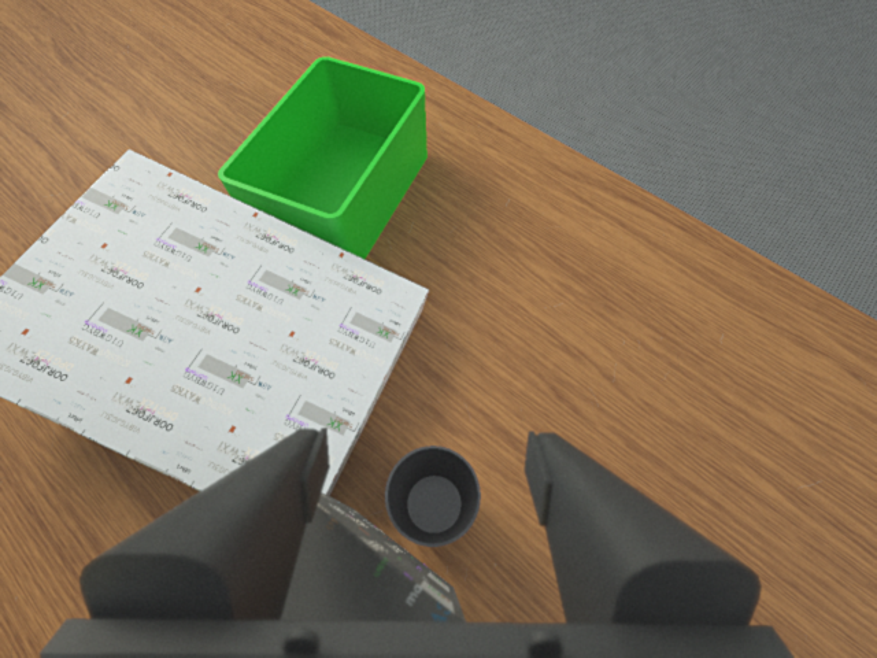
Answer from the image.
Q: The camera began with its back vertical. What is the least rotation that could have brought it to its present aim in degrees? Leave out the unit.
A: 64
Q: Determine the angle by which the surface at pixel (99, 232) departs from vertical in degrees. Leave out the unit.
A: 79
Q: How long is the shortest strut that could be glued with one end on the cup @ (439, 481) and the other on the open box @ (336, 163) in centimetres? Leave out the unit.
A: 14.9
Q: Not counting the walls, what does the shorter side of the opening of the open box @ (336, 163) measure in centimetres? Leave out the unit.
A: 8.6
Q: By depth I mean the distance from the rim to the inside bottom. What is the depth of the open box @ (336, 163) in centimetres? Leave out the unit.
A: 5.9
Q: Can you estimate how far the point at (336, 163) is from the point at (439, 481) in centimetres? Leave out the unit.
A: 27.1
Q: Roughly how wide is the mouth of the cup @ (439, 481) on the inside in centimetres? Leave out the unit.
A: 4.4
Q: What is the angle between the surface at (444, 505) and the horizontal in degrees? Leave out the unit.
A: 0
